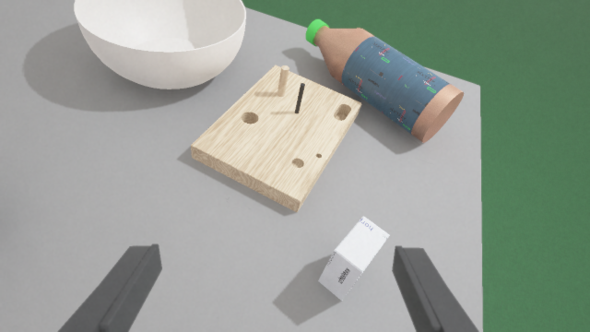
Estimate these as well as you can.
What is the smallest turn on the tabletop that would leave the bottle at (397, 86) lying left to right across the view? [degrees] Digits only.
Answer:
46
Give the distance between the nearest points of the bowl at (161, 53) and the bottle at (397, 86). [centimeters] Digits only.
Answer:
8.5
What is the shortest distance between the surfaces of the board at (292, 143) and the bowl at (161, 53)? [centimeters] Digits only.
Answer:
3.4
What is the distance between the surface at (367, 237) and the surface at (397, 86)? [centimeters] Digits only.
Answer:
19.3
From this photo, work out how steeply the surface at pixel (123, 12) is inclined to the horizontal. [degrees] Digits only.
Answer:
64
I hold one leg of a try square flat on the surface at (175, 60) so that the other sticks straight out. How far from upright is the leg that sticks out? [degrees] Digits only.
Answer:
87
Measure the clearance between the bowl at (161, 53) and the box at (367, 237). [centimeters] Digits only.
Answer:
21.1
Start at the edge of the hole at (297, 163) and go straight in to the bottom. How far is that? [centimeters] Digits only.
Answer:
0.7
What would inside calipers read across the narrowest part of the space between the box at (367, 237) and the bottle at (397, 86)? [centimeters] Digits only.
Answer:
15.3
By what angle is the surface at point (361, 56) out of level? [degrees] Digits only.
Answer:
46
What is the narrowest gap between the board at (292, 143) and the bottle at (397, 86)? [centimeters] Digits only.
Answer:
1.0
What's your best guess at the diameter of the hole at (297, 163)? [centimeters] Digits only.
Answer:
1.2
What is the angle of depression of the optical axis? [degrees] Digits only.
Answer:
49
